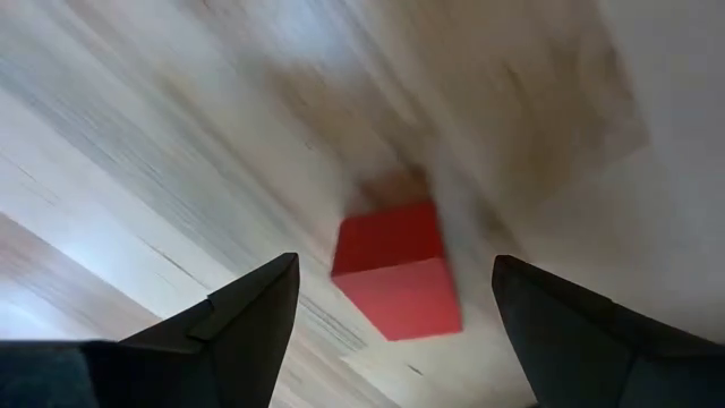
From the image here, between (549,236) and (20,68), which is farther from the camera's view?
(549,236)

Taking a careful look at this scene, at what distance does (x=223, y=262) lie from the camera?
0.13 m

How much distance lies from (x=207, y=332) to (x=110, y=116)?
7.6cm

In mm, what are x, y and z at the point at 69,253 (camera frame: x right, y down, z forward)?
(-106, 16, 130)

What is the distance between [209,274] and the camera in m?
0.13

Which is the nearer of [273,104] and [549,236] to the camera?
[273,104]

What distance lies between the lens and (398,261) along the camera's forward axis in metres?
0.10

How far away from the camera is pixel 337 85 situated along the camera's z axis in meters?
0.10

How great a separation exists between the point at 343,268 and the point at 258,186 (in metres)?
0.04

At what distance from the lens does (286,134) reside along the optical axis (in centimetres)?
10.3

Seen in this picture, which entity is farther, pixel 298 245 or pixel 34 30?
pixel 298 245

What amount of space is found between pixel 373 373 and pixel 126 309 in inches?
4.25

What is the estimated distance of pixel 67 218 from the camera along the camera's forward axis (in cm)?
12.1

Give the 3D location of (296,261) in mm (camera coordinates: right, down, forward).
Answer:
(-19, 15, 101)

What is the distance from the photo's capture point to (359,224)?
0.12 meters

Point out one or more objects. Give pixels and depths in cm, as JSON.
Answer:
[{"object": "red block", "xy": [395, 270], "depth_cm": 10.1}]

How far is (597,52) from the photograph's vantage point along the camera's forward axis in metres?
0.09
